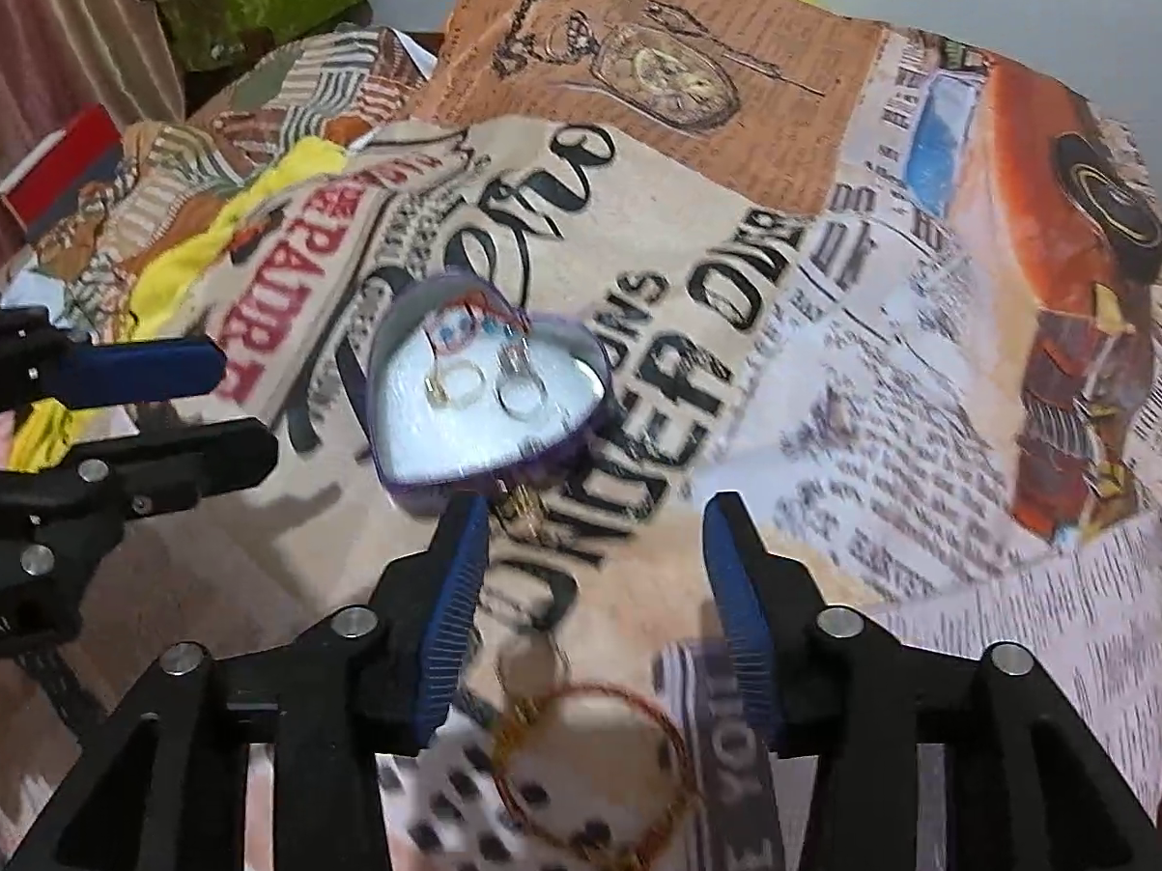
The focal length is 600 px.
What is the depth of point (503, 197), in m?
0.347
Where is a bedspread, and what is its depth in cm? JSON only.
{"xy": [898, 352], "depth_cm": 29.9}
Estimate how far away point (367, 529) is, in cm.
22.6
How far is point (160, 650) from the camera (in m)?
0.171
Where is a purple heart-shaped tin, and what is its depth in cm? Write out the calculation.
Location: (396, 362)
Edge pixels: (364, 409), (602, 349)
Size in the image = √((602 - 364)² + (409 - 349)²) = 245 px
Real size ≈ 10.0 cm
Distance from the camera = focal length · real size / size in the image = 600 · 10.0 / 245 = 24.5 cm
